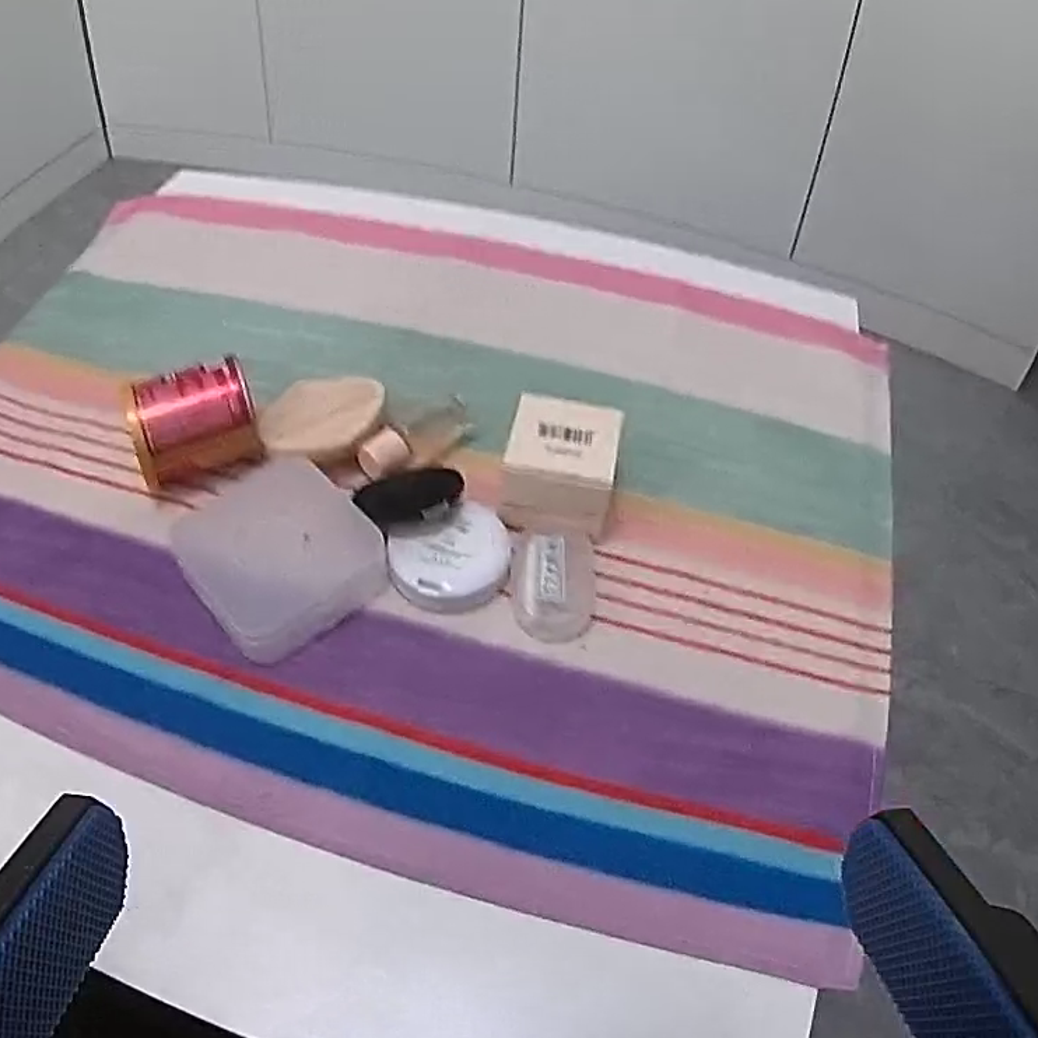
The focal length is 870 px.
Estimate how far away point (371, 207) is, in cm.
59.8
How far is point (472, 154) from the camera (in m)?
1.313
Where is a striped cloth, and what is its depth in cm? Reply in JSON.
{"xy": [336, 688], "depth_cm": 36.7}
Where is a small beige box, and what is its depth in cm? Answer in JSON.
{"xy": [563, 458], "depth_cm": 39.1}
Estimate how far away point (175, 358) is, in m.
0.492
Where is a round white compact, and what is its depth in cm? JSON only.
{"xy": [451, 560], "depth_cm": 38.9}
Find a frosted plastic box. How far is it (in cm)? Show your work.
Position in the image: (276, 556)
Edge pixels: (203, 605), (356, 507)
Apparent size = sqrt((356 - 203)^2 + (605 - 507)^2) = 182 px
Real size ≈ 8.2 cm
Distance = focal length * real size / apparent size = 870 * 8.2 / 182 = 39.2 cm
